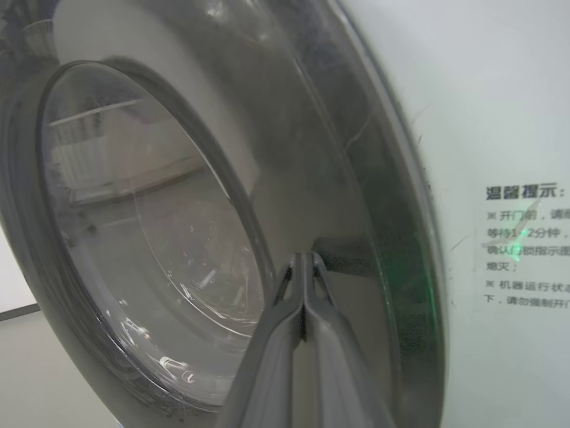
1. How far would I have to move to get from the spot at pixel x=478, y=90 to the spot at pixel x=491, y=337 in a straight line?
A. 4 centimetres
B. 17 centimetres
C. 8 centimetres
D. 35 centimetres
C. 8 centimetres
2. What depth would a depth sensor at the camera report for the spot at pixel x=565, y=348?
A. 9 centimetres
B. 14 centimetres
C. 6 centimetres
A. 9 centimetres
3. how far is it the spot at pixel x=565, y=348 to the spot at pixel x=551, y=79
A. 5 centimetres
B. 8 centimetres
B. 8 centimetres
